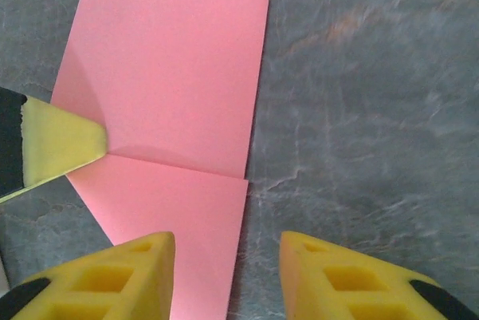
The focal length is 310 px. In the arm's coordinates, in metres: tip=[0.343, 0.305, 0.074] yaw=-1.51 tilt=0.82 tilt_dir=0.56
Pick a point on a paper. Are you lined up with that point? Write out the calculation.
Paper: at (162, 56)
Going straight down, the gripper lands at: (285, 232)
Gap right in the picture ~ -0.064 m
Gap up in the picture ~ 0.096 m
Picture right, in the arm's axes = (cos(yaw), sin(yaw)) = (cos(-1.51), sin(-1.51)) = (0.061, -0.998)
Picture up, in the arm's axes = (-sin(yaw), cos(yaw)) = (0.998, 0.061)
Move = gap right * picture right + gap up * picture up = -0.064 * (0.061, -0.998) + 0.096 * (0.998, 0.061) = (0.092, 0.070) m
New position = tip + move = (0.343, 0.305) + (0.092, 0.070) = (0.435, 0.375) m
Length of the move = sqrt(0.092**2 + 0.070**2) = 0.116 m
Lined up (within 0.02 m)? 0.116 >= 0.02, so no
